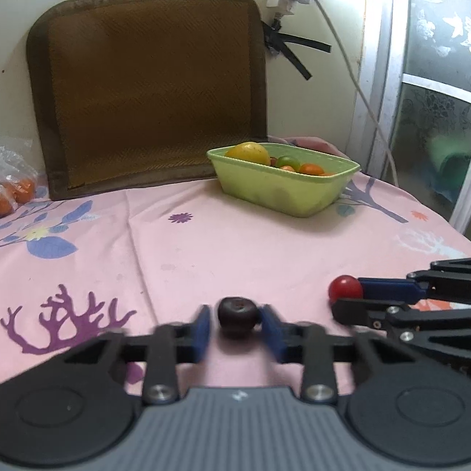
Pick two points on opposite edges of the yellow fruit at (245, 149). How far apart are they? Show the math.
True span ≈ 4.9 cm
Edges: (232, 147), (269, 155)
Span in the image = √((269 - 232)² + (155 - 147)²) = 38 px
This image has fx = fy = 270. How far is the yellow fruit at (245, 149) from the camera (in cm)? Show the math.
Depth = focal length × true span / span in the image = 270 × 4.9 / 38 = 34.8 cm
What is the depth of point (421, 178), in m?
0.49
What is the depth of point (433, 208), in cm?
48.7
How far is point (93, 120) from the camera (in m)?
0.33
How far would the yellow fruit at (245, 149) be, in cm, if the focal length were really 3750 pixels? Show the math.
Depth = focal length × true span / span in the image = 3750 × 4.9 / 38 = 483.6 cm
